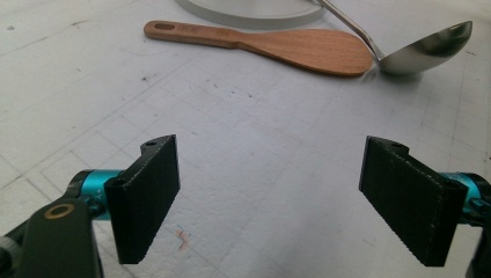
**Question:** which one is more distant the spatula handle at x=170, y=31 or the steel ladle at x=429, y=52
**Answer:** the spatula handle

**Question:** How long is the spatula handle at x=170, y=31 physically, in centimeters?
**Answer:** about 9cm

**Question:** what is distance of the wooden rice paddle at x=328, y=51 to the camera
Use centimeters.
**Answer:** about 24cm

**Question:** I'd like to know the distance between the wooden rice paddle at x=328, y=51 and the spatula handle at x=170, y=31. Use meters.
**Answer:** about 0.15m

